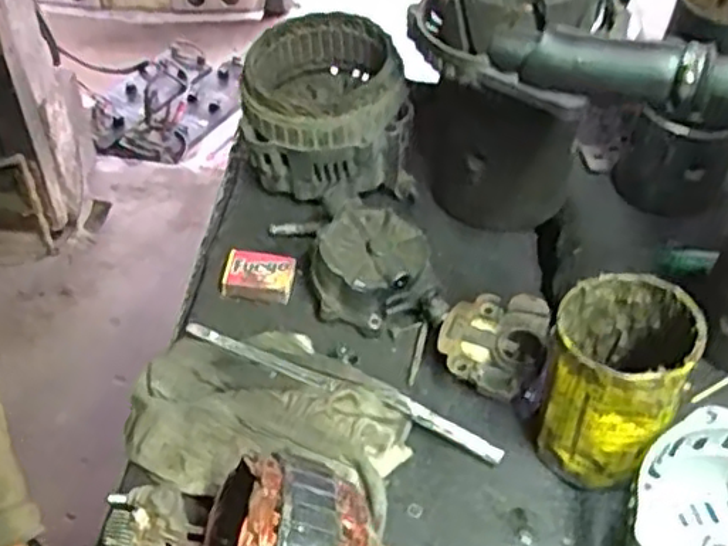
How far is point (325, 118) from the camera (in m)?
0.615
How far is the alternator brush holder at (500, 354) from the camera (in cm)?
53.9
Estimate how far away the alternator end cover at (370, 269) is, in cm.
58.2
